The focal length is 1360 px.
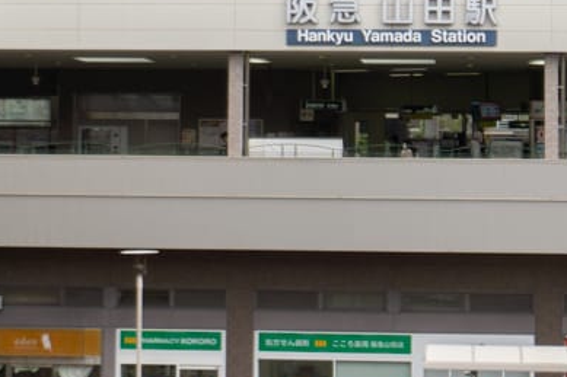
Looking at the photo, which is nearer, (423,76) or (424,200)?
(424,200)

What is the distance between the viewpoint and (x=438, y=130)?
33269mm

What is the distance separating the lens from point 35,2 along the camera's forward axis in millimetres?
29744

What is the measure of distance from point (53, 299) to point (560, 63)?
40.3 feet

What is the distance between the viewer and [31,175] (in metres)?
29.6

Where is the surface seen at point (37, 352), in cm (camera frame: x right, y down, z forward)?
(-540, 362, 3051)

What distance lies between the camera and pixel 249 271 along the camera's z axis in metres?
30.0

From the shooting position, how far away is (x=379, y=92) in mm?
33811

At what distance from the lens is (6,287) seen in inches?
1211

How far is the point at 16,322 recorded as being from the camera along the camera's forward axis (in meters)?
30.7

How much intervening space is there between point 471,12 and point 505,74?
15.3 ft

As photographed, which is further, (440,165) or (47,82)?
(47,82)

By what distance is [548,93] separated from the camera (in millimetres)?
28594

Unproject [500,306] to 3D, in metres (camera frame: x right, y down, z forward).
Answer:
(4.69, 2.55, 29.22)

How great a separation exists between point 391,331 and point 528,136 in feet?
20.8

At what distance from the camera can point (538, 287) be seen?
95.6ft

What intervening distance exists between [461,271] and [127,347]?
748 centimetres

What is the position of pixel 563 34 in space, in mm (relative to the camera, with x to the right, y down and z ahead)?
(5920, -3276, 28532)

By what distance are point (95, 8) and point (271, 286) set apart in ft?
23.3

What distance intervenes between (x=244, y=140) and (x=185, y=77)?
425 centimetres
